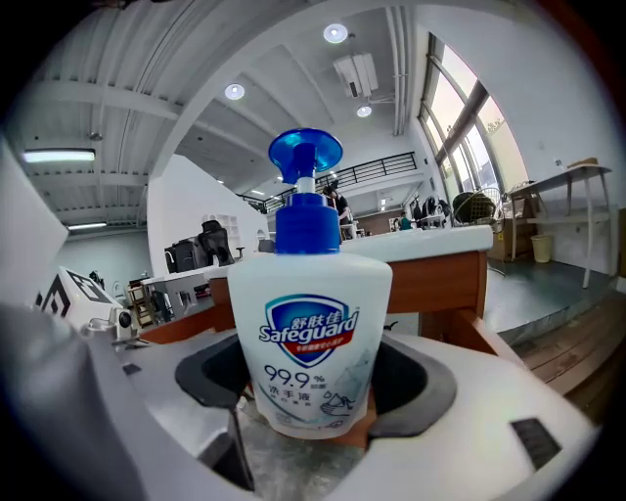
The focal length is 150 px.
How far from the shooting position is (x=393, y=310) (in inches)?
6.77

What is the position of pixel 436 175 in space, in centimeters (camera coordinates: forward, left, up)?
(351.0, -395.6, 261.1)

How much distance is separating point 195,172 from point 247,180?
5.253 m

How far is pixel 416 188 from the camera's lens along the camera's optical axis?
5463 mm

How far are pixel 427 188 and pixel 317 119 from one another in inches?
207.95

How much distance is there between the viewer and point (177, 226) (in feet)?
8.422

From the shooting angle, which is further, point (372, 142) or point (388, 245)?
point (372, 142)

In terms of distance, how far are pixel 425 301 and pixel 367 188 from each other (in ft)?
20.983

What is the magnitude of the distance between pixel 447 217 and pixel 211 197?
22.609 feet

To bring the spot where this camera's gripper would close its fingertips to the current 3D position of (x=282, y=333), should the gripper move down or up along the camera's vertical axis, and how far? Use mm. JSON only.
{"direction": "up", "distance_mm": 20}

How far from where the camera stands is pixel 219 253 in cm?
201.8

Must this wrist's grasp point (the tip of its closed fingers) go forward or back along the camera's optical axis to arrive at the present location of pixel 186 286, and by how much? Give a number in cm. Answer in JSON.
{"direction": "forward", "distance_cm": 66.7}

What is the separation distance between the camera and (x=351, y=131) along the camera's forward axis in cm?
522.9

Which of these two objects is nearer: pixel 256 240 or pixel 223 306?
pixel 223 306

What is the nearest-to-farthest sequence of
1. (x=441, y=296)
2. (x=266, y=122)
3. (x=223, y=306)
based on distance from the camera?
(x=441, y=296), (x=223, y=306), (x=266, y=122)

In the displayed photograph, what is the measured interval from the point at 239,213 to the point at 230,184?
5.226 meters

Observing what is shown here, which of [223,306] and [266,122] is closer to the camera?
[223,306]

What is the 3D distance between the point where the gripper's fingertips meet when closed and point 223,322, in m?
0.368

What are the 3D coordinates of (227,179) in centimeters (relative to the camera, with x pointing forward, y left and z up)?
(734.5, 489.6, 455.8)

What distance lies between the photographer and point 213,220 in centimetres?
188.5

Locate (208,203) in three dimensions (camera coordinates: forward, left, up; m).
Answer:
(3.457, 2.824, 1.510)

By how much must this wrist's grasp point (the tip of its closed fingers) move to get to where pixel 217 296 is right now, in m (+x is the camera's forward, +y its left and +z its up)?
(0.248, 0.246, -0.049)

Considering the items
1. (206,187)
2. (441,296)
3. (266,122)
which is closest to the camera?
(441,296)

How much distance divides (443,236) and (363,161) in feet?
23.125

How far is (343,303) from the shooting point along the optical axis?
0.059 metres

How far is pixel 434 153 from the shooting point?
3343 mm

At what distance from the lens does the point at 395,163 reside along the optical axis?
4.982 meters
